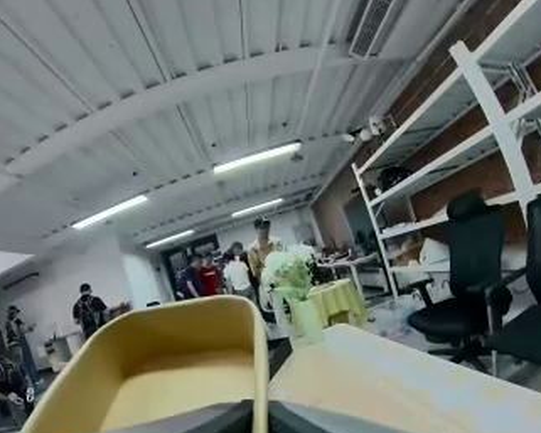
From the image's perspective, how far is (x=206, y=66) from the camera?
216.1 centimetres

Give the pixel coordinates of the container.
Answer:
(157, 379)

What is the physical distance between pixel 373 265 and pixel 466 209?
2.802m

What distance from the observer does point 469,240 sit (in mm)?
1390

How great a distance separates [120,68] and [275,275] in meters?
2.161

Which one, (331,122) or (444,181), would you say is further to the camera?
(331,122)

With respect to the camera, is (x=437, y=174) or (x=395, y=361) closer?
(x=395, y=361)

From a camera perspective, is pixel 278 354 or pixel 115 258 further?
pixel 115 258

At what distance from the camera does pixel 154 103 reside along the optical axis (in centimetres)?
212.7

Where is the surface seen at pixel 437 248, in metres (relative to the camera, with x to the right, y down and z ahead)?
(1.542, 0.237, 2.121)

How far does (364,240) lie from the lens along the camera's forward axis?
399.4cm

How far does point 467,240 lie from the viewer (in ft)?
4.616

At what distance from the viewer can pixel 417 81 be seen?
249.3 centimetres

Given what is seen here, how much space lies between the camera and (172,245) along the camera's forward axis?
18.767 ft

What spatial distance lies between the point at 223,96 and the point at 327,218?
403.0 centimetres

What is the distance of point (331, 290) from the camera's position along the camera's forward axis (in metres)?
1.980

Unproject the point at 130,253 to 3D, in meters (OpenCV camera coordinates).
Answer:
(-3.091, 0.722, 5.156)

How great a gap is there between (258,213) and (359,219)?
2381mm
